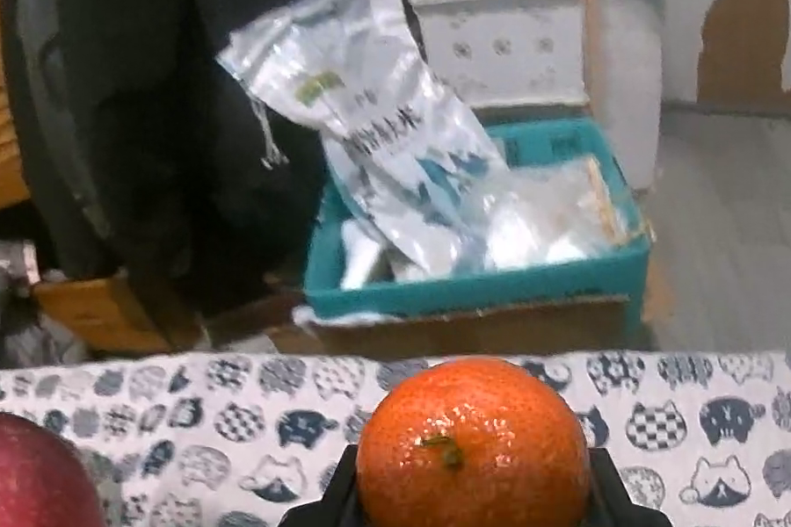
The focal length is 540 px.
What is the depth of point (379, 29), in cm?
54.4
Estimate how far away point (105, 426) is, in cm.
41.4
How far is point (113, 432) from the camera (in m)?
0.41
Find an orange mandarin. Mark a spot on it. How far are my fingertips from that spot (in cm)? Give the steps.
Where the fingertips would meet: at (479, 476), depth ≈ 12.9 cm
Orange mandarin: at (474, 466), depth ≈ 8.8 cm
Ahead = object depth − fingertip depth = 8.8 − 12.9 = -4.1 cm
Right of the fingertips ≈ -0.1 cm
Down from the fingertips ≈ -1.3 cm
Distance = √(ahead² + right² + down²) = √((-4.1)² + (-0.1)² + (-1.3)²) = 4.3 cm
